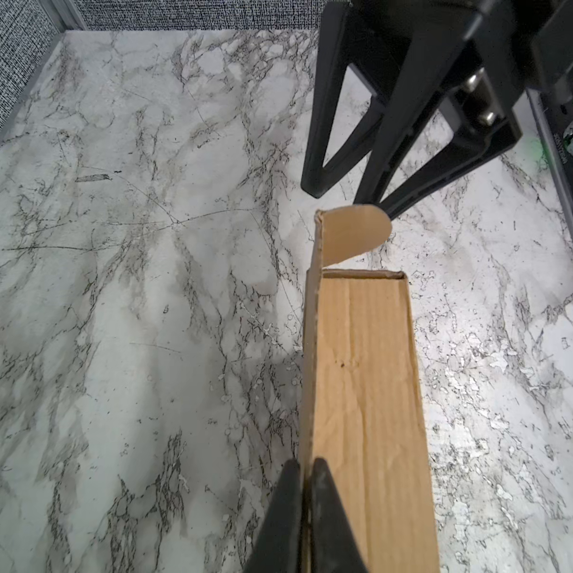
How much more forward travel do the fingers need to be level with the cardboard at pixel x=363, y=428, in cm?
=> About 2.4cm along the axis.
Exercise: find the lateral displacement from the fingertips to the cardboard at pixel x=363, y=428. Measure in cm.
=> Something like 2.4cm to the right.
